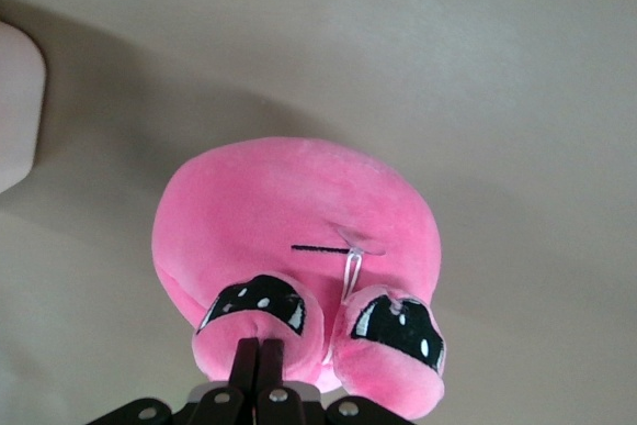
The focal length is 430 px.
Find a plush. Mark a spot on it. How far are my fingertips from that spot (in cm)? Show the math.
Where the fingertips would meet: pixel (260, 361), depth ≈ 16.4 cm
Plush: pixel (297, 241), depth ≈ 20.6 cm
Ahead = object depth - fingertip depth = 20.6 - 16.4 = 4.2 cm
Right of the fingertips ≈ 1.5 cm
Down from the fingertips ≈ -4.3 cm
Distance = √(ahead² + right² + down²) = √(4.2² + 1.5² + (-4.3)²) = 6.2 cm
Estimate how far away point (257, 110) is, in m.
0.487
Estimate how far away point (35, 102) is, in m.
0.483
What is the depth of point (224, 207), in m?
0.217
